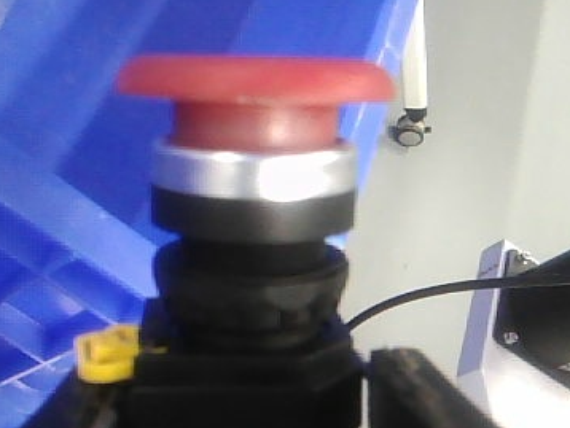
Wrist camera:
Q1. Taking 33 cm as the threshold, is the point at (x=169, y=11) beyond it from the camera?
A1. Yes

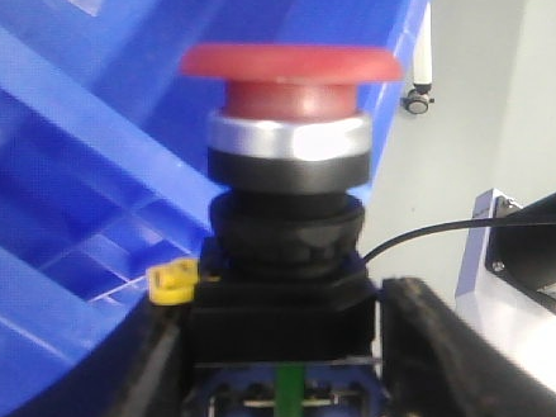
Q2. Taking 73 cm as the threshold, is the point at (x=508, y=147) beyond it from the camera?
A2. Yes

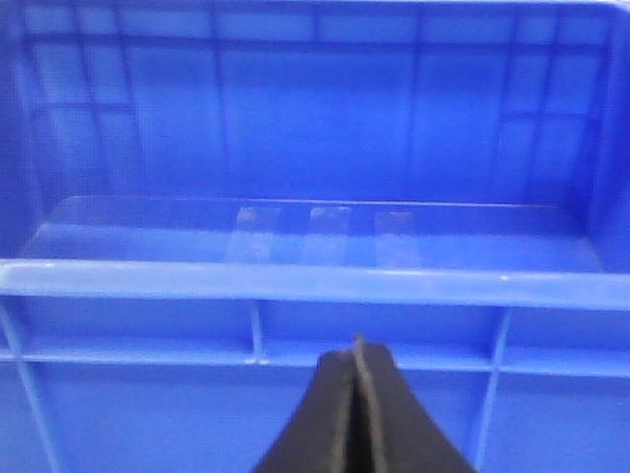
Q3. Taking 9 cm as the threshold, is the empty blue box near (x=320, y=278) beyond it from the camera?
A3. Yes

